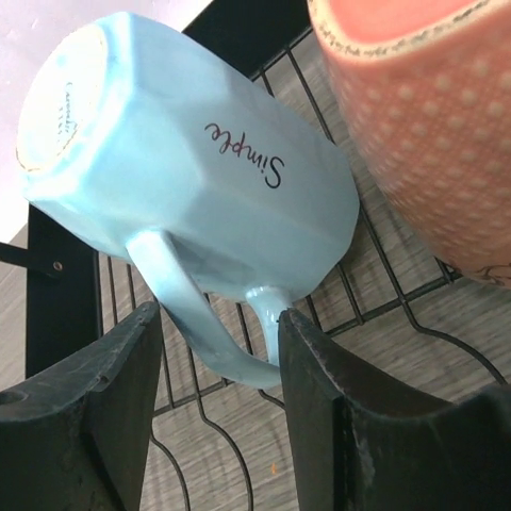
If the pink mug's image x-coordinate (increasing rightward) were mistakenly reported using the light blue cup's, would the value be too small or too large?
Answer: too small
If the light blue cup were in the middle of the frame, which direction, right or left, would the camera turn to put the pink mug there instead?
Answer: right
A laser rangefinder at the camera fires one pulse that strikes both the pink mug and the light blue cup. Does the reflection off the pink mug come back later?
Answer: no
